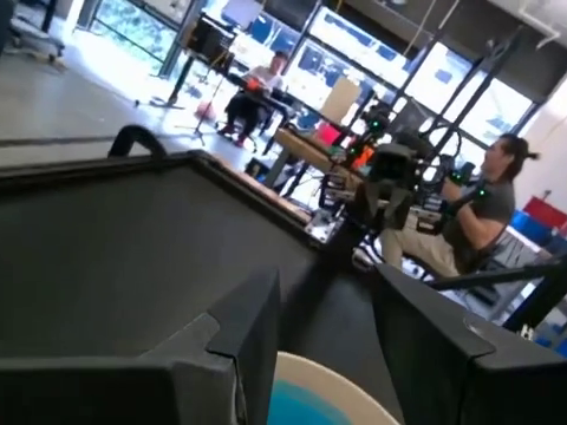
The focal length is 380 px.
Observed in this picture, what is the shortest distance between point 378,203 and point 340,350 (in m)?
0.212

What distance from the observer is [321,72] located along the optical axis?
4.043 meters

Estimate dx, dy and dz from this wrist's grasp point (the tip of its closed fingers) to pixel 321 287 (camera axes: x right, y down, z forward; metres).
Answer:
(0.053, 0.108, 0.541)

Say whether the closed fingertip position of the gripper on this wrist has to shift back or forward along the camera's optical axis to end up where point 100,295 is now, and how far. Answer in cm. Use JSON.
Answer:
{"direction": "forward", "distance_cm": 25.7}

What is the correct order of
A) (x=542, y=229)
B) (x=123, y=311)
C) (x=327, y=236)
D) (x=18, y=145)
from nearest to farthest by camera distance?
(x=123, y=311) < (x=327, y=236) < (x=18, y=145) < (x=542, y=229)

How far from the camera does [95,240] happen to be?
436mm

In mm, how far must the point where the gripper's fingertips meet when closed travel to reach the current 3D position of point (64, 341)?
279

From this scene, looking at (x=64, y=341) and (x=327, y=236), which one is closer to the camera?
(x=64, y=341)

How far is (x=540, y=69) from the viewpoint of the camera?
3945 millimetres

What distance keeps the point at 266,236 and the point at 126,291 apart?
0.354 m

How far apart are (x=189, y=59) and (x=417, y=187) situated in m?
3.688

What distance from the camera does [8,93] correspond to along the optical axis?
2351mm

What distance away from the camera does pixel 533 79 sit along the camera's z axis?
3.973 m

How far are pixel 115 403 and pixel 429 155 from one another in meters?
0.632

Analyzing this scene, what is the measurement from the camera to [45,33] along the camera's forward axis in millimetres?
2949

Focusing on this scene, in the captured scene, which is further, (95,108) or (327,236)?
(95,108)

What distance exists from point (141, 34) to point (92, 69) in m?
0.682

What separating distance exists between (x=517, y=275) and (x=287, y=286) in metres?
0.477

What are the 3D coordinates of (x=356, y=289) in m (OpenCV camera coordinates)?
(0.138, 0.147, 0.721)

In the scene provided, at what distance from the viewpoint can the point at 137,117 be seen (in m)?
3.282

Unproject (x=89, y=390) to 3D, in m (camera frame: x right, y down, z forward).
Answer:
(-0.018, 0.017, 0.036)

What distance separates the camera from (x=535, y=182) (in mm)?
3997

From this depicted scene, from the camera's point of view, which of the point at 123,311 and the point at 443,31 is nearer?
the point at 123,311

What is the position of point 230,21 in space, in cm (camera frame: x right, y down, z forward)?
(-52.1, -189.6, 381.2)

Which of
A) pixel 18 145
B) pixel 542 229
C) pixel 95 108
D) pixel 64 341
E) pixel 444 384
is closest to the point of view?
pixel 444 384

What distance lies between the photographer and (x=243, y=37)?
3.874m

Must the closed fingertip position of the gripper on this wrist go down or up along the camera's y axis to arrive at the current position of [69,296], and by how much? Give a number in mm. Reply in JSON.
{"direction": "down", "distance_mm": 56}
